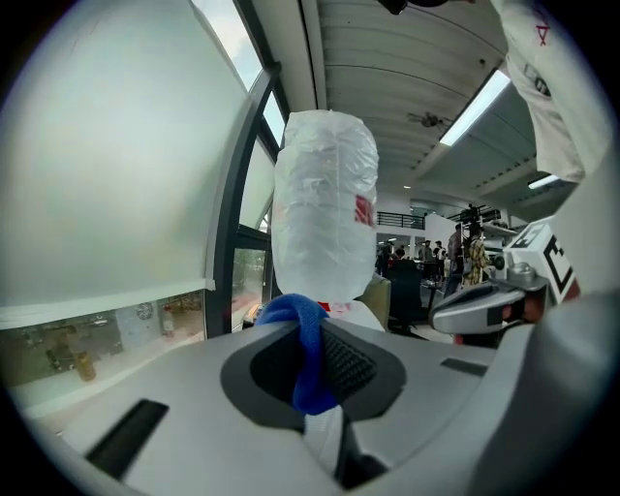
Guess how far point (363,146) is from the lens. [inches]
10.8

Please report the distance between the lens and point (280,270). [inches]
10.7

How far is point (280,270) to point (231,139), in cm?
83.6

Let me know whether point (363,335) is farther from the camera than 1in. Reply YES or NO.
YES.

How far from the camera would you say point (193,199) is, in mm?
513

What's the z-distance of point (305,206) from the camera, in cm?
25.4

